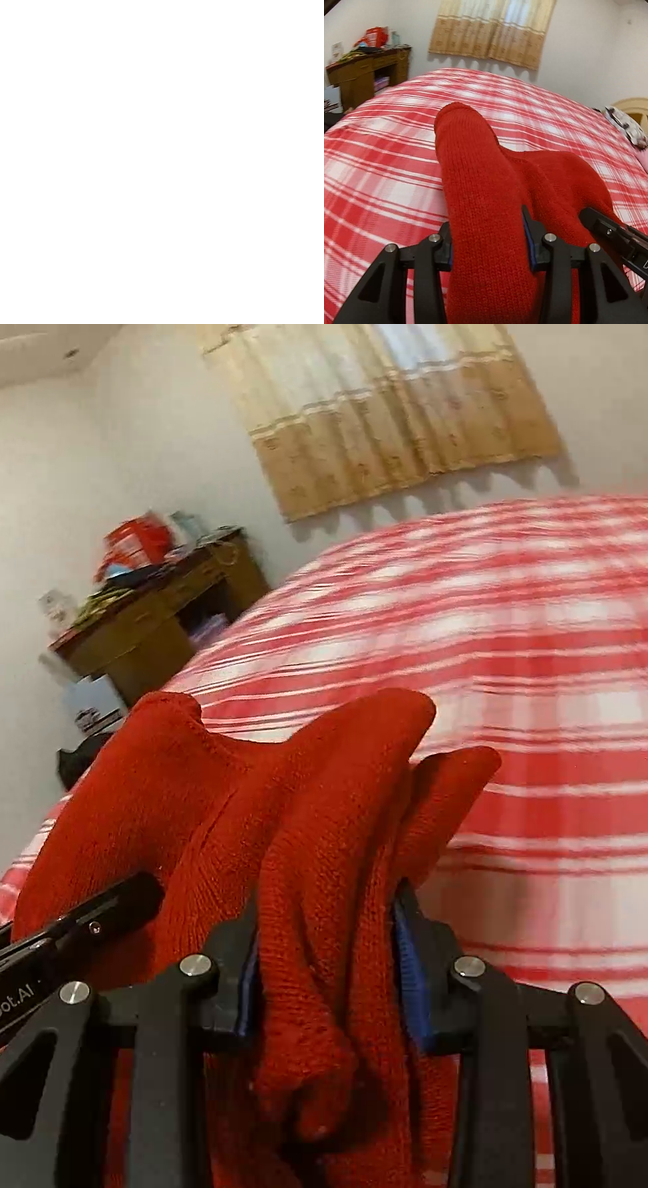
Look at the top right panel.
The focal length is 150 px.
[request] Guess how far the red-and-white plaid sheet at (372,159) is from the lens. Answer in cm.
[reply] 23.7 cm
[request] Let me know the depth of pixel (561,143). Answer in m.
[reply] 0.433 m
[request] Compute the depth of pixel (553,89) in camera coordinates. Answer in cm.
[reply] 188.6 cm
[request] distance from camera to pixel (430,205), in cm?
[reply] 20.6 cm
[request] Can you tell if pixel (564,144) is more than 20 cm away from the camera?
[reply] yep
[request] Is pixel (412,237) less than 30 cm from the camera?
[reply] yep
